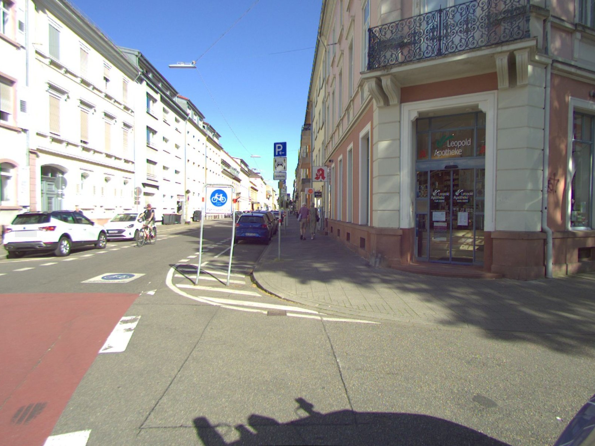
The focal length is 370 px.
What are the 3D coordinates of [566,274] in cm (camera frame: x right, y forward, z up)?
(558, 758, -103)

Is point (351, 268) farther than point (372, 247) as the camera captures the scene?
No

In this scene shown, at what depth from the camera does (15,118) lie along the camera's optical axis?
17082 millimetres

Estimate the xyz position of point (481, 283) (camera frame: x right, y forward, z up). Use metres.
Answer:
(3.48, 6.93, -1.09)

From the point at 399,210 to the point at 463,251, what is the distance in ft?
10.5

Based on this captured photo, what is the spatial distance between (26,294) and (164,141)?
3371 centimetres

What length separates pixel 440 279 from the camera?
724 centimetres

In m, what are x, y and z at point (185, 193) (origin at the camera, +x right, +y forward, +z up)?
(-13.15, 43.54, 3.41)

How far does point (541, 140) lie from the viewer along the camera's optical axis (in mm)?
7236

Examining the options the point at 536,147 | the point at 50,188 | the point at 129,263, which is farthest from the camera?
the point at 50,188

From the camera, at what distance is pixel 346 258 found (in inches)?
405

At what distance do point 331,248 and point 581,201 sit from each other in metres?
7.23

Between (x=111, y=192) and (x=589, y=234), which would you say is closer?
(x=589, y=234)

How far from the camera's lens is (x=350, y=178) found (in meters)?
14.0

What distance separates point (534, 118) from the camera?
23.4 feet

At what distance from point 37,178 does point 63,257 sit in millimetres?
9094

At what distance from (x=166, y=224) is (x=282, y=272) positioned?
28.9 meters

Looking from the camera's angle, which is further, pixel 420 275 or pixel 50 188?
pixel 50 188

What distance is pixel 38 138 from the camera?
18625 mm

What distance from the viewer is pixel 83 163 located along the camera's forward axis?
2261 centimetres

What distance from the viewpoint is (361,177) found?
451 inches

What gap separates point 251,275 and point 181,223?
30.7 metres

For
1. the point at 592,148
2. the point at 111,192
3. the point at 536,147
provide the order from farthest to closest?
the point at 111,192 > the point at 592,148 > the point at 536,147
